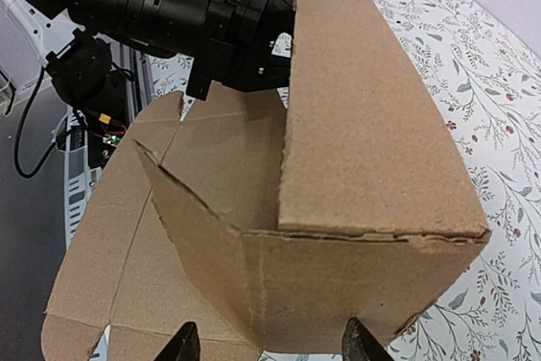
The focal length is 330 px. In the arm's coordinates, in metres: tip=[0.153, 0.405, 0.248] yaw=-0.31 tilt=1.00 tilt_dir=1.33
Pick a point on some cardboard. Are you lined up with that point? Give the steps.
Cardboard: pixel (320, 200)
Where the gripper would land if lowered vertically: (274, 337)
Gap right in the picture ≈ 0.015 m
Gap up in the picture ≈ 0.024 m
Picture right, in the arm's axes = (cos(yaw), sin(yaw)) = (cos(-0.31), sin(-0.31)) = (0.952, -0.305)
Picture up, in the arm's axes = (-sin(yaw), cos(yaw)) = (0.305, 0.952)
Move = gap right × picture right + gap up × picture up = 0.015 × (0.952, -0.305) + 0.024 × (0.305, 0.952) = (0.022, 0.018) m
Target = tip + move = (0.153, 0.405) + (0.022, 0.018) = (0.175, 0.423) m
Distance to move = √(0.022² + 0.018²) = 0.028 m
Lined up (within 0.02 m)? 0.028 ≥ 0.02, so no
